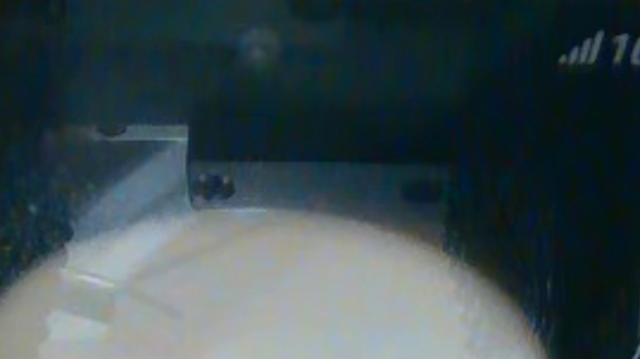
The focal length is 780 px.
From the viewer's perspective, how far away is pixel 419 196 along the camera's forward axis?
6.3cm

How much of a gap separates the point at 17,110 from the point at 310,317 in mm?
30

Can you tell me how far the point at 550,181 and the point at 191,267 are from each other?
0.100 feet

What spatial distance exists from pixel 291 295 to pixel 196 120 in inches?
0.73

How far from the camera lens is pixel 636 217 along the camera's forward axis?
0.064 meters

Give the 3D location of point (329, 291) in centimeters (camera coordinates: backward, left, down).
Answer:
(-6.8, -0.1, 1.0)

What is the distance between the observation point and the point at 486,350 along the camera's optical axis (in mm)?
72

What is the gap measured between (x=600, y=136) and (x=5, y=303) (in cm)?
5.2

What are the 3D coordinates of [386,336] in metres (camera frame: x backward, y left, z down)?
(-0.071, -0.006, 0.015)

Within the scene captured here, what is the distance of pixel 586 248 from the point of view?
2.60 inches

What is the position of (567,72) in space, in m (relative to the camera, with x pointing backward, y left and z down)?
(-0.057, -0.018, -0.008)

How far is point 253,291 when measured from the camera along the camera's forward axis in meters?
0.067

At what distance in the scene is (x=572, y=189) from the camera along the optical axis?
0.206 feet

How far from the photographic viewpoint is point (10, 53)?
55mm

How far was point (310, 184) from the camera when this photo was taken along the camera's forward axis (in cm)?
6.2

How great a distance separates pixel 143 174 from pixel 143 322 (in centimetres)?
1.5

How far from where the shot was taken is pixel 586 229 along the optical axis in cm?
6.5

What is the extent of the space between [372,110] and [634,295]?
2.9 centimetres
